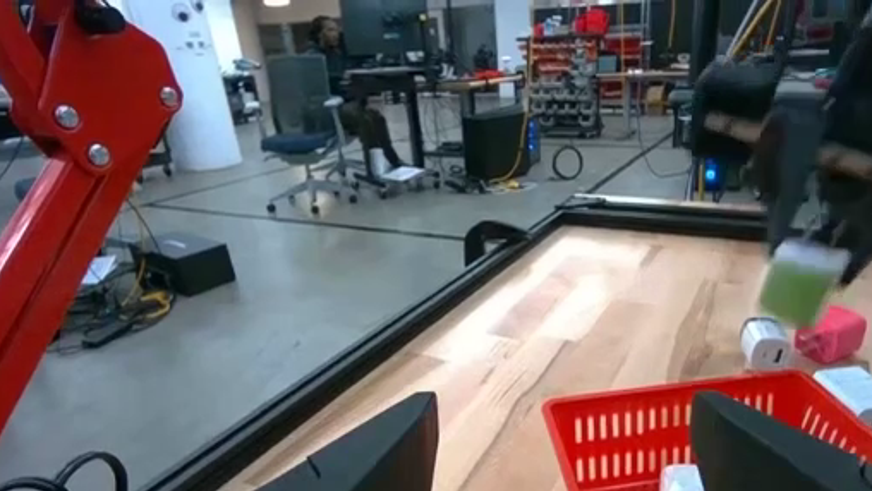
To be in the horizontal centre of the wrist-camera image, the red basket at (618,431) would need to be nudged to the left.
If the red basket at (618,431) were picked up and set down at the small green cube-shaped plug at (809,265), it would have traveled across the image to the right.
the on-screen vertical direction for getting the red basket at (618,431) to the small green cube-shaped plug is up
